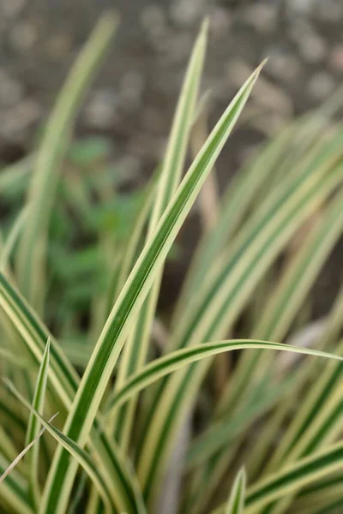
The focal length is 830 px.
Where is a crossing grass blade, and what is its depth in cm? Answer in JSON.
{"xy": [134, 302], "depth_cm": 27.4}
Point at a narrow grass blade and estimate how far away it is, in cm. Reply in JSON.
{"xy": [159, 206], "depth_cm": 33.3}
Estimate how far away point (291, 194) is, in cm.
39.2
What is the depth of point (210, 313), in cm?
37.2
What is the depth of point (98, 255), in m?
0.464
